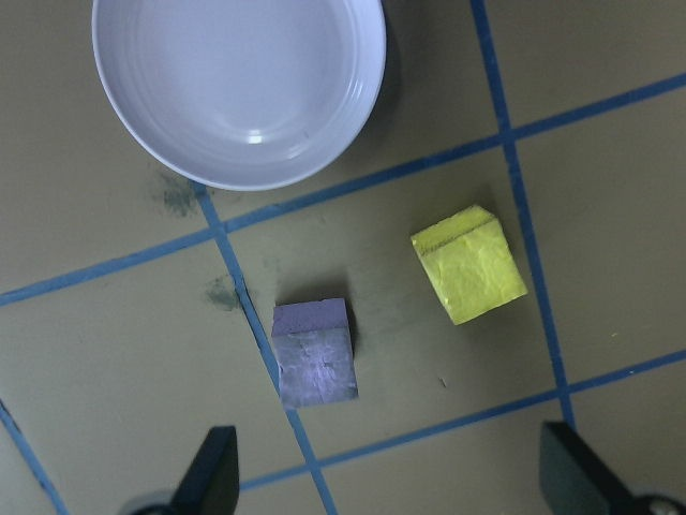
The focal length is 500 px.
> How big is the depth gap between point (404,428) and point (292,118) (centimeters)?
8.3 cm.
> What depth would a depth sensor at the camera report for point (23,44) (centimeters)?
35.7 cm.
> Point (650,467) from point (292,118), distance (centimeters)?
47.1 cm.
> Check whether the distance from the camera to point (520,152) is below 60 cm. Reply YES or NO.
YES.
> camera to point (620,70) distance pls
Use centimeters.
37.7 cm.
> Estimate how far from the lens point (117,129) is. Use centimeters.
37.5 cm.
